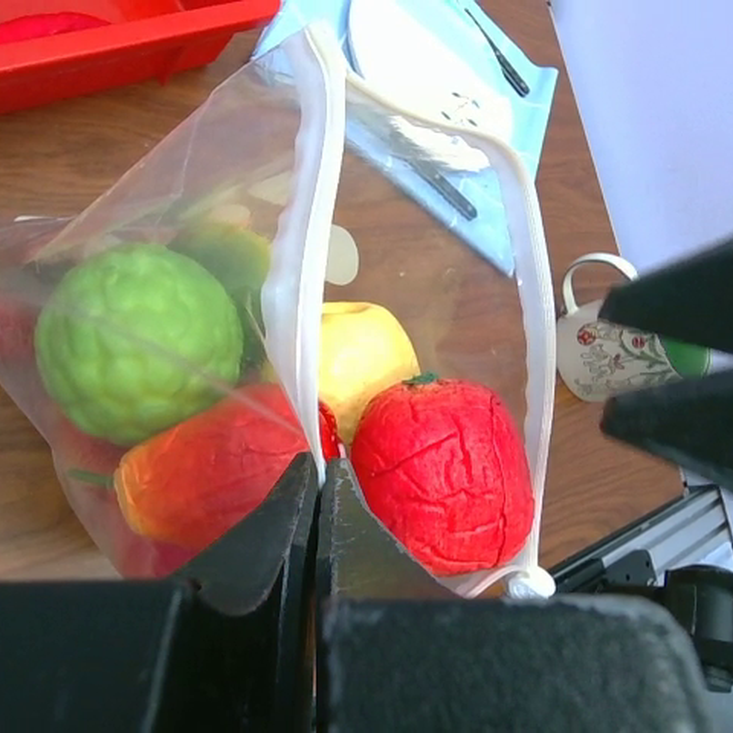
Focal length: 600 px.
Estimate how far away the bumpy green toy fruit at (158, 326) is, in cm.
22.0
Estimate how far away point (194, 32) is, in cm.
35.1
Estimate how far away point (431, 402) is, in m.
0.195
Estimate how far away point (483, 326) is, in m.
0.557
